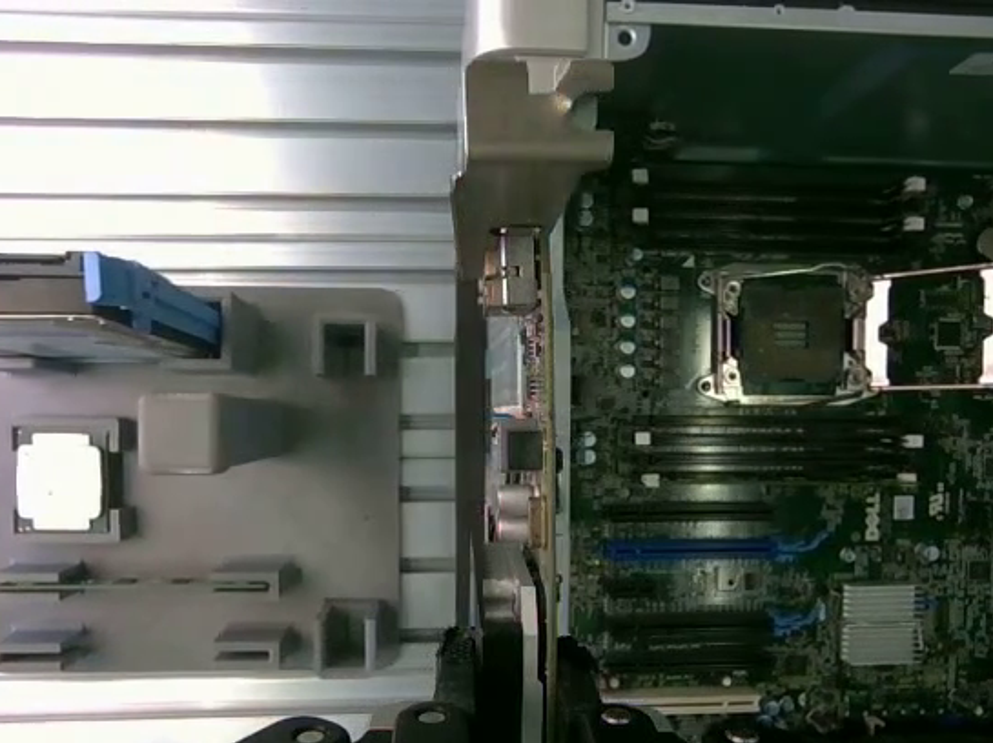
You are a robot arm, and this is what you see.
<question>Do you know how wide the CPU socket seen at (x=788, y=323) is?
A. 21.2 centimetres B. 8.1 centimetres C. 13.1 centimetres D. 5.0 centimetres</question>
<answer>B.</answer>
